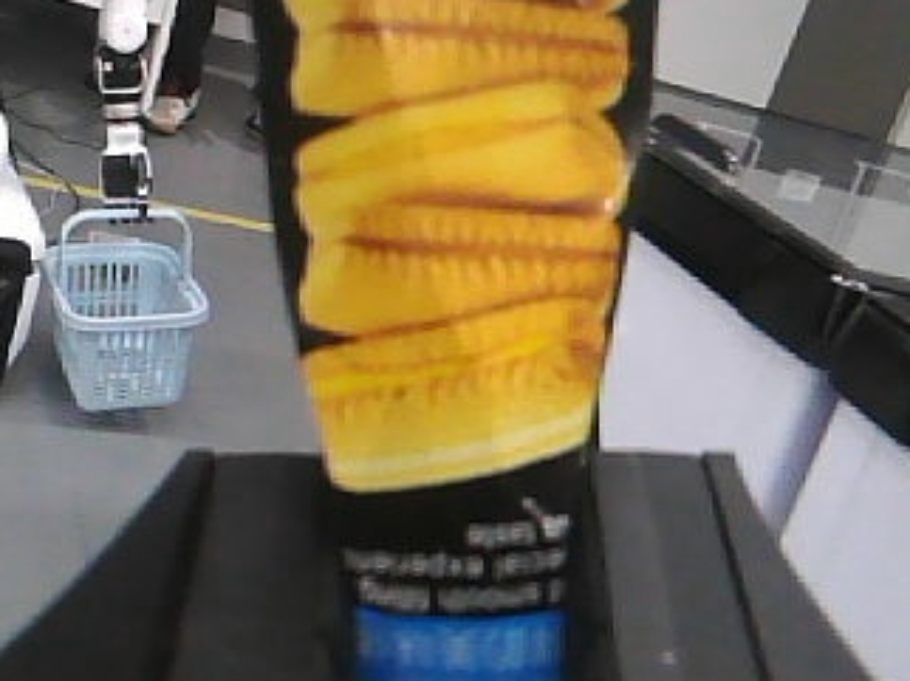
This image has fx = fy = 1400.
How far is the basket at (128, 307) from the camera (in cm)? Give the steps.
Actual size ≈ 32.6 cm
Opposite edges: (113, 211), (145, 406)
Size in the image = √((145 - 113)² + (406 - 211)²) = 198 px
Distance from the camera = focal length × actual size / size in the image = 1400 × 32.6 / 198 = 230.5 cm
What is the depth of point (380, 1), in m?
0.08
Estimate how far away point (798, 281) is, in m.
1.23
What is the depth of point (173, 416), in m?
2.35
